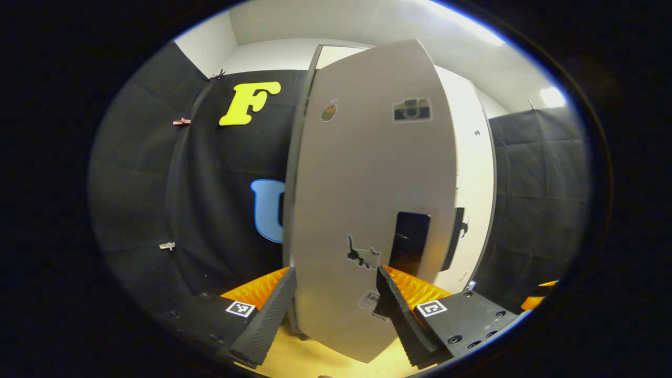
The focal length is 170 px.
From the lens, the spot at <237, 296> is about 7.7 cm away.
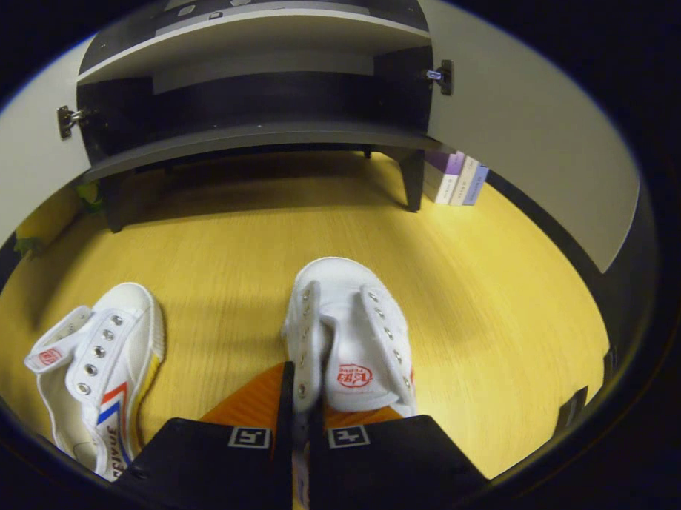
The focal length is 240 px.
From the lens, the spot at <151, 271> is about 20.3 cm away.
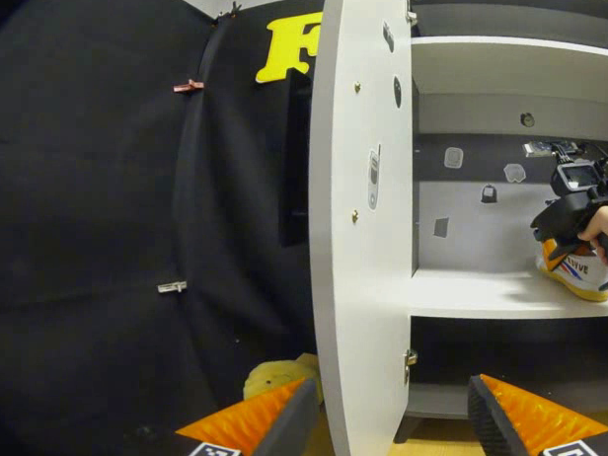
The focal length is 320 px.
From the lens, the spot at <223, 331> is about 98.8 cm away.
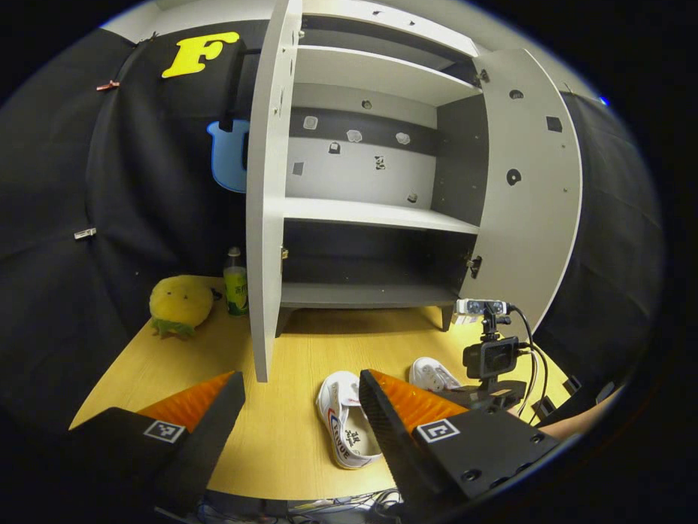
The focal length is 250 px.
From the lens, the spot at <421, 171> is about 72.6 cm away.
